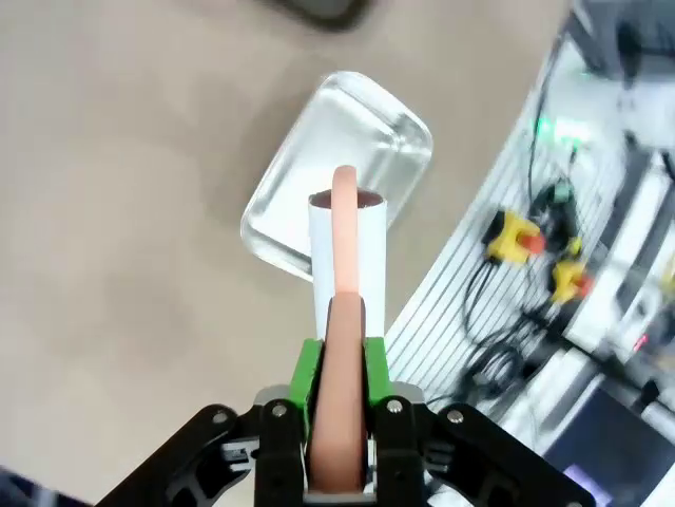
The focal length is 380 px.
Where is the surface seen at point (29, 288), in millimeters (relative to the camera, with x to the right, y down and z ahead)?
(-323, 31, 310)

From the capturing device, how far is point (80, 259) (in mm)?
325

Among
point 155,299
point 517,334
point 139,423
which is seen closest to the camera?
point 155,299

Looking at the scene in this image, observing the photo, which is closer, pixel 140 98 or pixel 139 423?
pixel 140 98

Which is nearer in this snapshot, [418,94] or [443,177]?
[418,94]

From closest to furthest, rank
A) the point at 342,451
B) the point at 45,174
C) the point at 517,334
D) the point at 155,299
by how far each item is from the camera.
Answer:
the point at 342,451 → the point at 45,174 → the point at 155,299 → the point at 517,334

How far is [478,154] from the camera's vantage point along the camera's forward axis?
0.439m

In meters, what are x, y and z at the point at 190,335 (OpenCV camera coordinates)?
(-0.159, 0.083, 0.392)

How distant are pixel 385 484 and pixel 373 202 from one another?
0.146 meters

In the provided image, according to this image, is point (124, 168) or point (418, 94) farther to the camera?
point (418, 94)

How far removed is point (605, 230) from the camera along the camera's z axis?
31.99 inches

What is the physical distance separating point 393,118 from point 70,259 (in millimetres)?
356

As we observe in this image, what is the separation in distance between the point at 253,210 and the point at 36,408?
0.376 meters

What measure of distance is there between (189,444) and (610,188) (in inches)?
40.32

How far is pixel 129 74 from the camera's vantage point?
0.286 m

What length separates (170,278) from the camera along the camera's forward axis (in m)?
0.365

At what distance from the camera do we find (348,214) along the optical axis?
0.173 metres

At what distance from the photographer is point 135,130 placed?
1.007ft

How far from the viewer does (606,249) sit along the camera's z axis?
79.6cm

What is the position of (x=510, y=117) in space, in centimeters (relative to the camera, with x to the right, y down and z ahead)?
(22.6, -18.3, 43.8)

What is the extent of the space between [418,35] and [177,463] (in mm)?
427

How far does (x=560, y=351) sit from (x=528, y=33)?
2.448 ft

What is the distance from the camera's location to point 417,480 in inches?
3.13
